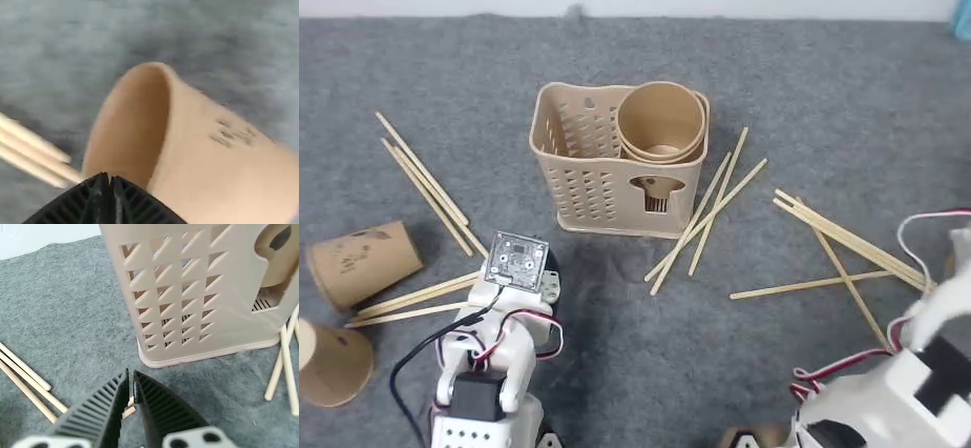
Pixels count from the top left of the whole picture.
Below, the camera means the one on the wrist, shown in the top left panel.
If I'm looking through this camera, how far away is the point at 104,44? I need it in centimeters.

~17.5 centimeters

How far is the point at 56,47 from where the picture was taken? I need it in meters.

~0.169 meters

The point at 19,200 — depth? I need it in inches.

~6.9 inches

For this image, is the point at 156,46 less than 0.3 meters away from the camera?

Yes

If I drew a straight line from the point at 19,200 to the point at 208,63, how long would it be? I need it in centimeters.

~12.5 centimeters

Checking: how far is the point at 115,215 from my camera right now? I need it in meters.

~0.119 meters

